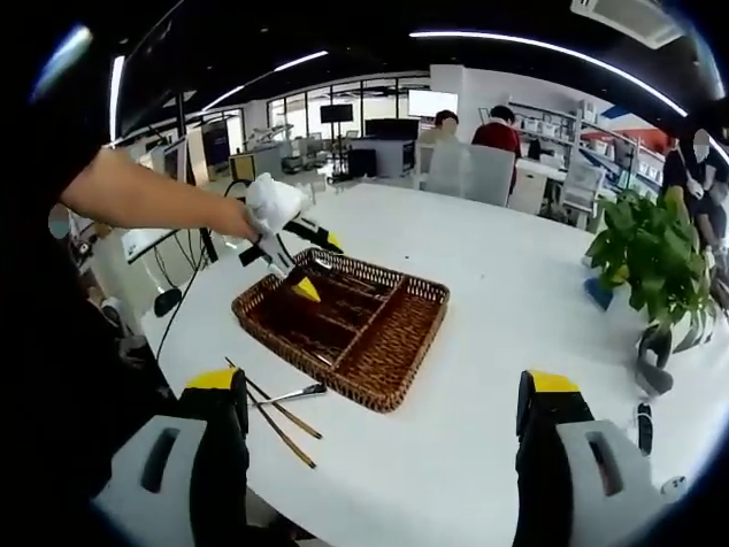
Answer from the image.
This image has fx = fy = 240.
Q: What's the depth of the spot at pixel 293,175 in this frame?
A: 198.0 in.
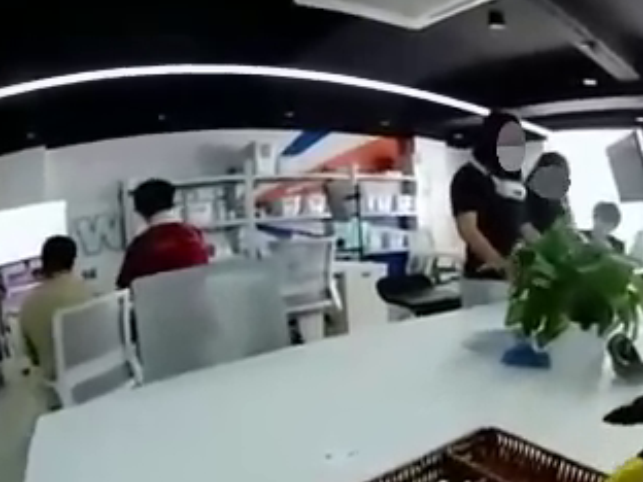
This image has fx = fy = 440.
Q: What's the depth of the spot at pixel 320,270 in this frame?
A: 123.6 in.
